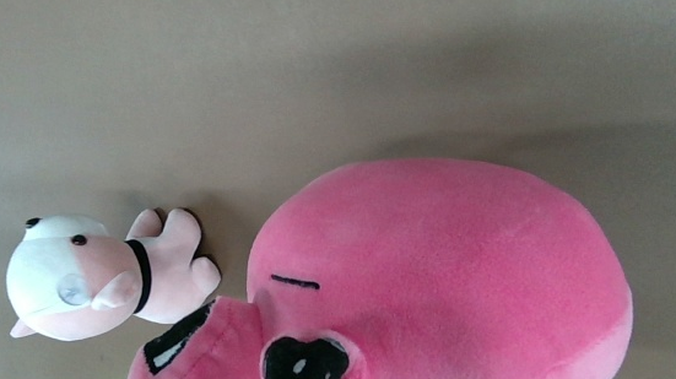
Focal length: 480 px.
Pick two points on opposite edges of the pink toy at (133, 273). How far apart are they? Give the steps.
Actual span ≈ 18.3 cm
Endpoints: (8, 282), (216, 268)
Span in pixels = sqrt((216 - 8)^2 + (282 - 268)^2) = 208 px
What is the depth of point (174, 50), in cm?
41.7
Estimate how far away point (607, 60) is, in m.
0.276
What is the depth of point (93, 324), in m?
0.406
